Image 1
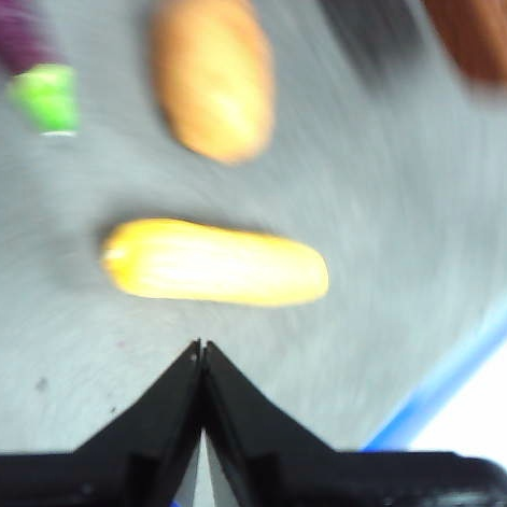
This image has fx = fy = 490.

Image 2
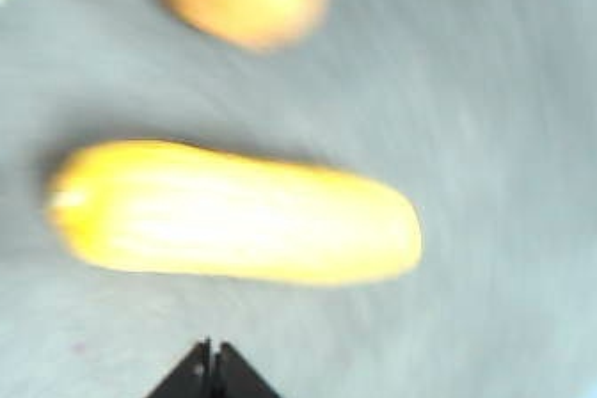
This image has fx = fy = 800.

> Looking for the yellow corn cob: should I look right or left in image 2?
Left
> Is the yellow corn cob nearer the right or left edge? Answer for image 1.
Left
